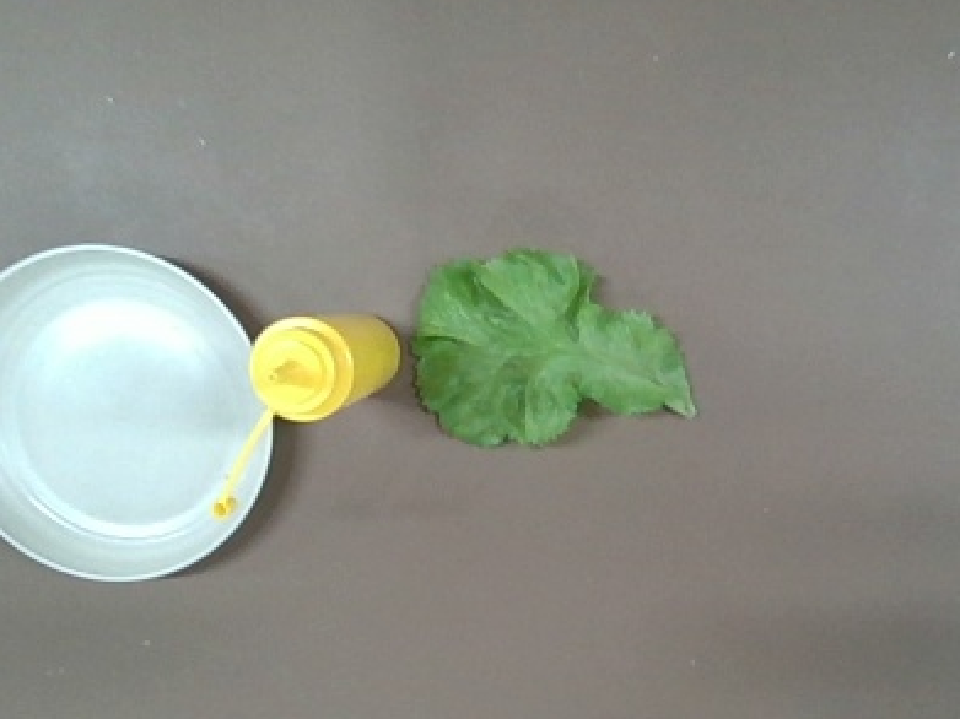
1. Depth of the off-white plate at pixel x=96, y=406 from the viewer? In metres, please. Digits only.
0.569
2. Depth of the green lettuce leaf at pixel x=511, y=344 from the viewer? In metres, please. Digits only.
0.543
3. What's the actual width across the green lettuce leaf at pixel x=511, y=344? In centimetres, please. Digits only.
13.8
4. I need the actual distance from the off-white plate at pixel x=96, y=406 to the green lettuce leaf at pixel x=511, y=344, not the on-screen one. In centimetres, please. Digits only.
25.5
